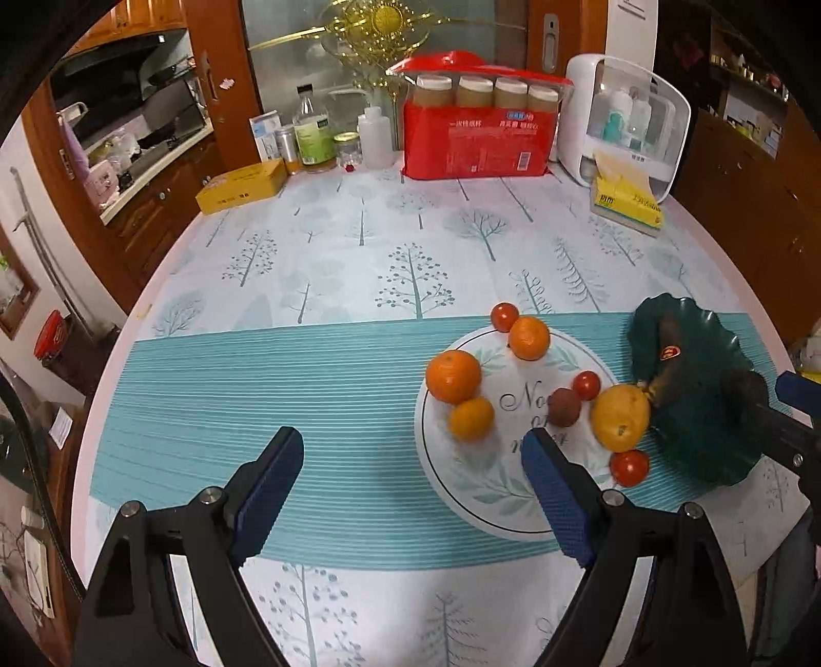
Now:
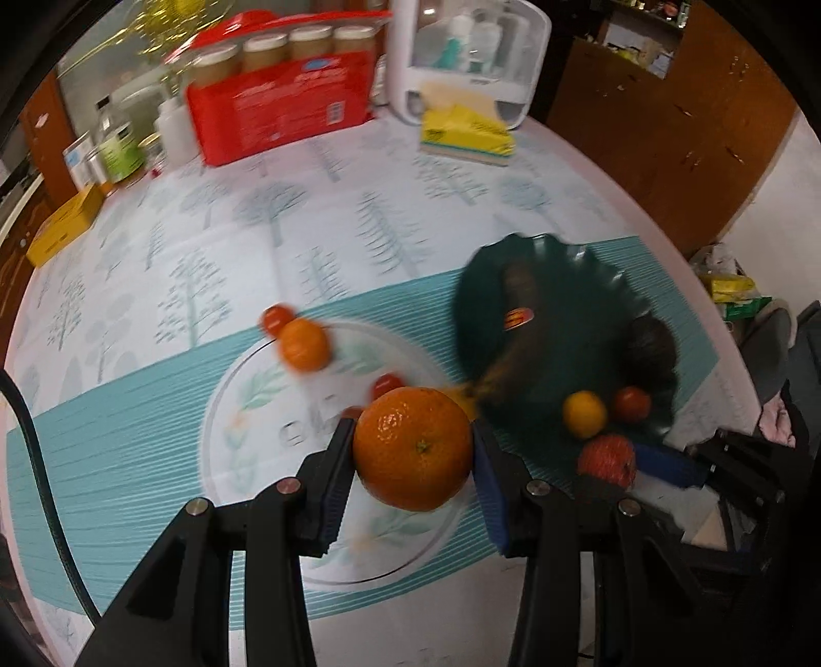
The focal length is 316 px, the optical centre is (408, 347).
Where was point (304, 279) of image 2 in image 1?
[518, 291]
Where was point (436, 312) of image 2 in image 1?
[613, 340]
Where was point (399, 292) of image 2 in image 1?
[588, 319]
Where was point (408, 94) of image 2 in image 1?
[582, 158]
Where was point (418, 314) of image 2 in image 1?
[602, 338]
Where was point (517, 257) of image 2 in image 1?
[669, 311]
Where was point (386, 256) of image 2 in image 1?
[578, 290]
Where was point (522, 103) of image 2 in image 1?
[668, 182]
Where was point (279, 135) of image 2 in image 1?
[477, 168]
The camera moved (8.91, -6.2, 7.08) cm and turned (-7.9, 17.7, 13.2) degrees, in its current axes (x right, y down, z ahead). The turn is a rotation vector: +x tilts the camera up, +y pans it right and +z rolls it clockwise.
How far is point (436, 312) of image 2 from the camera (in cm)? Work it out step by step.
Match in image 1: (613, 340)
Lens distortion: too large to triangulate
Depth ≈ 26.6 cm
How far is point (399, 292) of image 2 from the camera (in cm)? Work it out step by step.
Match in image 1: (588, 319)
Lens distortion: too large to triangulate
Depth ≈ 27.2 cm
